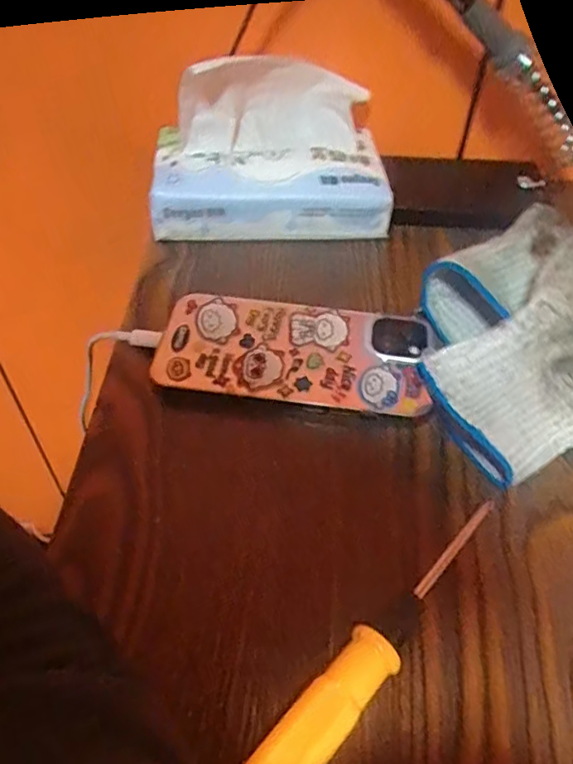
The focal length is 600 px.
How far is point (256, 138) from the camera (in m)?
0.322
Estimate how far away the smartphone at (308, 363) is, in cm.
31.6
